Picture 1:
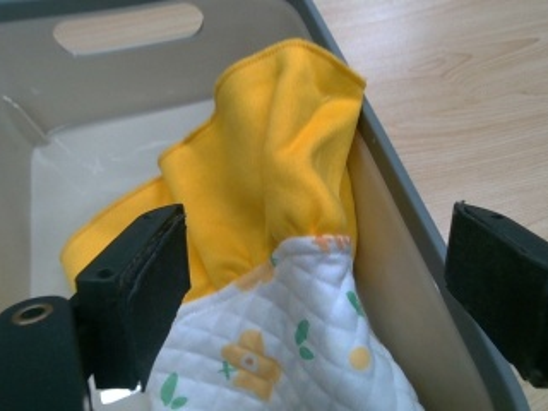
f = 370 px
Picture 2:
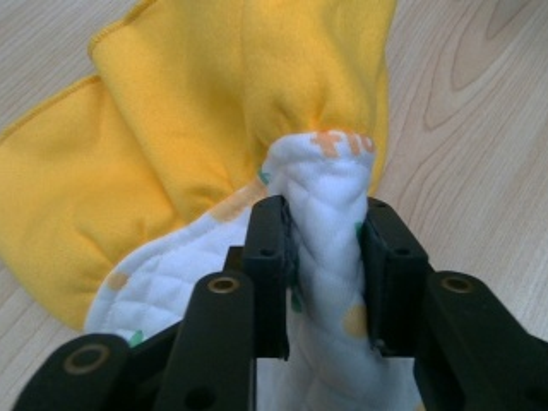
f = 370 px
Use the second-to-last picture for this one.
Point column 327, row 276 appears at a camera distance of 124 mm.
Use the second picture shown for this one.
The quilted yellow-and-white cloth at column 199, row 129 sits 132 mm from the camera.
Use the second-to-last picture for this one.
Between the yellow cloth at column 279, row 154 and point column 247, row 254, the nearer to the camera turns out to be the yellow cloth at column 279, row 154.
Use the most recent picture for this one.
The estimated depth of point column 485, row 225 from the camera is 170 mm.
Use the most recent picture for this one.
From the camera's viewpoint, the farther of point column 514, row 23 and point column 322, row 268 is point column 514, row 23.
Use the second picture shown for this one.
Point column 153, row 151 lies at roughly 131 mm from the camera.
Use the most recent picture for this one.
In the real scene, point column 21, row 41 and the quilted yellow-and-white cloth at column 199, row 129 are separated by 120 mm, point to point.
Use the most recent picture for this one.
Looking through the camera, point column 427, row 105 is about 184 mm away.
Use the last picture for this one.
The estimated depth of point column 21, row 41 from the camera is 181 mm.
